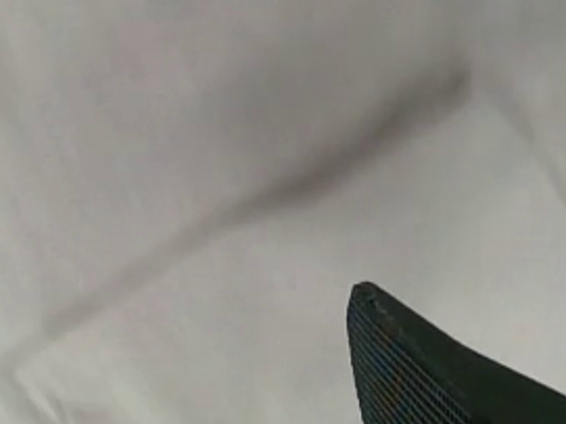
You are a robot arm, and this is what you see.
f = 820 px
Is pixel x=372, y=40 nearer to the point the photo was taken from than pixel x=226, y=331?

Yes

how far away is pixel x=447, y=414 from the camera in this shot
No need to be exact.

Maybe 4 inches.

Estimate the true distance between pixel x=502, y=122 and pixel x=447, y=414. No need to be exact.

approx 5 inches

